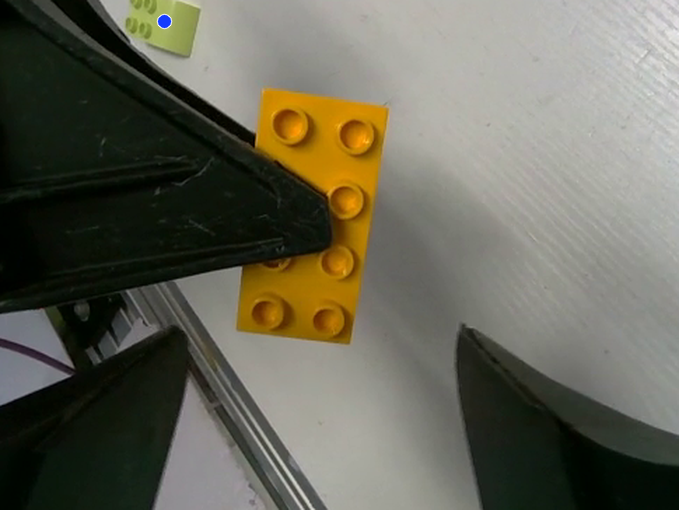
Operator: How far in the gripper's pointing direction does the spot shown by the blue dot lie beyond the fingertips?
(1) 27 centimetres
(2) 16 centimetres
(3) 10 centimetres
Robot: 1
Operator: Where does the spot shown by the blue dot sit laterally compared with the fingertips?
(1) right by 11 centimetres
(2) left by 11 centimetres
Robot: 2
